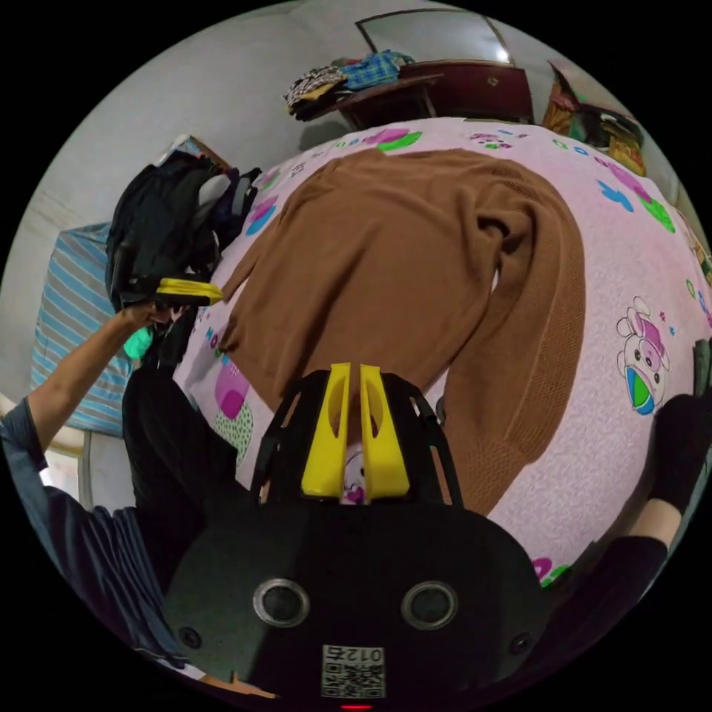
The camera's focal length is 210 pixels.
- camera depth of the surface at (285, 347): 273 mm
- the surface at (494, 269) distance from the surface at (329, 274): 207 mm
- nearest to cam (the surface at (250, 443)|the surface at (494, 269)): the surface at (494, 269)
